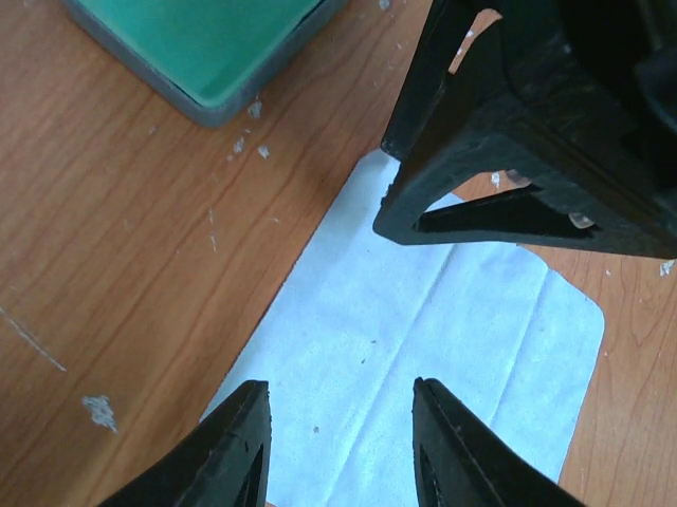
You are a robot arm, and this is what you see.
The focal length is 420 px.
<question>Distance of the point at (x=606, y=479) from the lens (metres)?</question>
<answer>0.180</answer>
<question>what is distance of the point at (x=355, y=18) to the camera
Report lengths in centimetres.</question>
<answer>17.6</answer>
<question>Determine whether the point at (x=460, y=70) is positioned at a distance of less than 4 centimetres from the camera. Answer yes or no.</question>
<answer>No.</answer>
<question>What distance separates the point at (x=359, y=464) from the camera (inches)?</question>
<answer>5.7</answer>
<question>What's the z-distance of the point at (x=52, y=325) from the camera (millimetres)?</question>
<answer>123</answer>
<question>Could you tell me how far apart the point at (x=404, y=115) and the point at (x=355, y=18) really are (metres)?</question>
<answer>0.068</answer>
